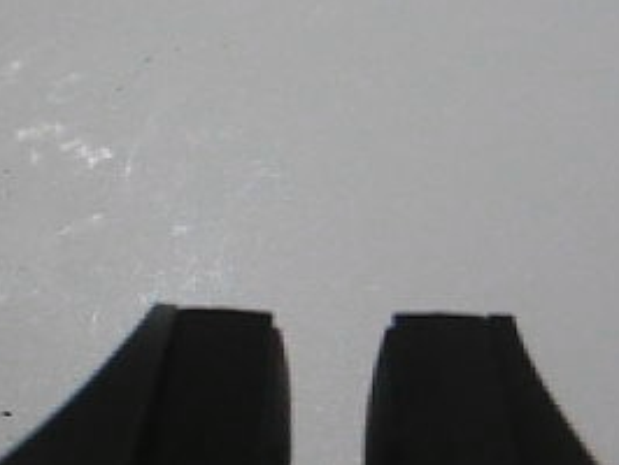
Question: how about pixel 189,312, is it farther than 78 millimeters from the camera
A) No B) Yes
Answer: B

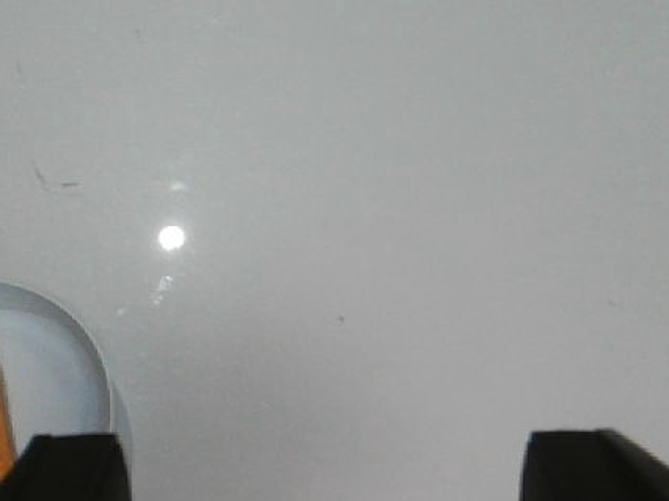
Question: how about pixel 404,431, is it farther than 900 millimeters from the camera
A) No B) Yes
Answer: A

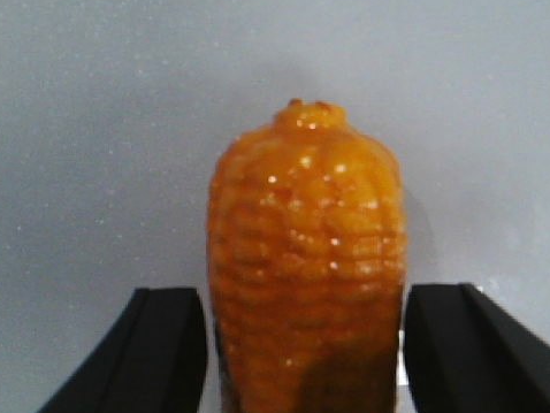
Question: how about pixel 311,206, is it farther than 300 millimeters from the camera
A) No B) Yes
Answer: A

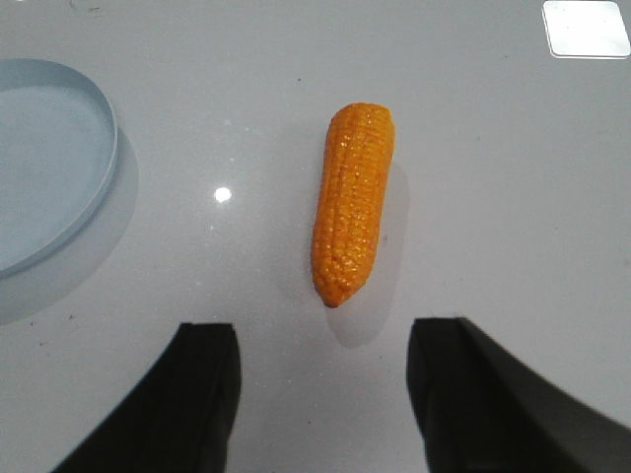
Question: how about pixel 109,174, is it farther than 200 millimeters from the camera
A) Yes B) No
Answer: A

